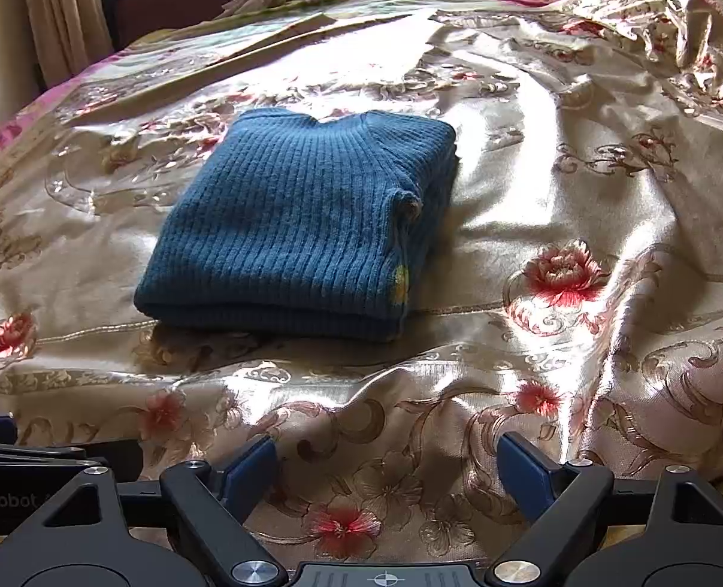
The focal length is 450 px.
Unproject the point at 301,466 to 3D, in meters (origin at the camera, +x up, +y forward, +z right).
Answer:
(-0.070, 0.171, -0.025)

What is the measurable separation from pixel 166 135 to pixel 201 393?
1.365ft

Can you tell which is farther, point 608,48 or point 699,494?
point 608,48

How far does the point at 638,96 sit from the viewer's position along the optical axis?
17.45 inches

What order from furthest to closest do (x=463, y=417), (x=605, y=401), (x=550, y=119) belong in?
(x=550, y=119) > (x=463, y=417) > (x=605, y=401)

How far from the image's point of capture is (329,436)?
17.6 cm

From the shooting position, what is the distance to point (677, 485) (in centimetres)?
6.7

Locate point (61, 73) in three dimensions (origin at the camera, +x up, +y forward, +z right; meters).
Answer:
(1.208, 1.775, -1.604)

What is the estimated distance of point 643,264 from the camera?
0.21 metres

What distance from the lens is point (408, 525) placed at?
0.16 m

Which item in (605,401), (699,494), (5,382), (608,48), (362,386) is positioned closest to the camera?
(699,494)

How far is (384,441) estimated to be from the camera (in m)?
0.18

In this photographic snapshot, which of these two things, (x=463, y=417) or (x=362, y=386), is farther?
(x=362, y=386)

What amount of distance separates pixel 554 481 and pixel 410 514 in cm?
8.9

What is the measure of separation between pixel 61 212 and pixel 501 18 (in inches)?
31.78

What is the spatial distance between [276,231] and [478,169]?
17.1 cm

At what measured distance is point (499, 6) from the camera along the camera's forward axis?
2.744ft

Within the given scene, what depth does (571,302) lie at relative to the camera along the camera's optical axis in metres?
0.23

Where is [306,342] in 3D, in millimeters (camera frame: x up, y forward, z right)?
(-26, 232, -29)

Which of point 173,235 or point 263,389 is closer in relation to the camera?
point 263,389

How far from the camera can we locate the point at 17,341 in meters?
0.28

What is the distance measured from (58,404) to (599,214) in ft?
1.19

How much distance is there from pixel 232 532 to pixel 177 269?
203 mm
